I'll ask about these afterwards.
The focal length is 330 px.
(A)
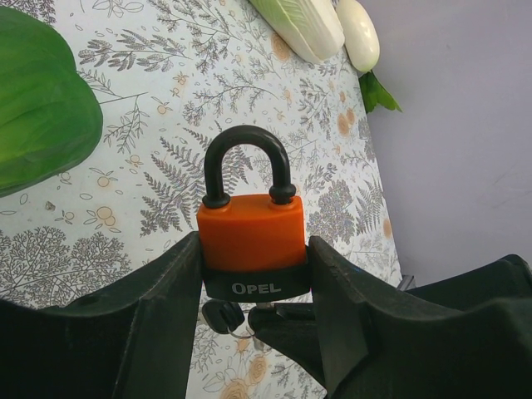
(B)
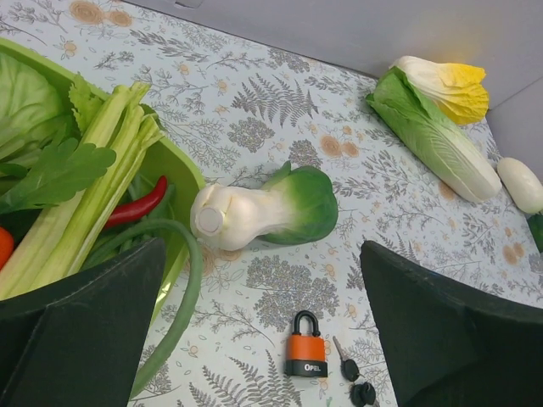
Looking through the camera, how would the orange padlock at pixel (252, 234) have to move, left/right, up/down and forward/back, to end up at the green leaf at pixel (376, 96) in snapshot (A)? 0.226 metres to the right; 0.216 metres up; 0.499 metres forward
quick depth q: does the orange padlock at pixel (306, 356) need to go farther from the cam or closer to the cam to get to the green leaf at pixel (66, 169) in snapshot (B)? closer
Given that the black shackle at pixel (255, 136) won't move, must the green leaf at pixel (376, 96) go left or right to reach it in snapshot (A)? left
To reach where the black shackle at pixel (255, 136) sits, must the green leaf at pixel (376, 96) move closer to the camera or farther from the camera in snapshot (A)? closer
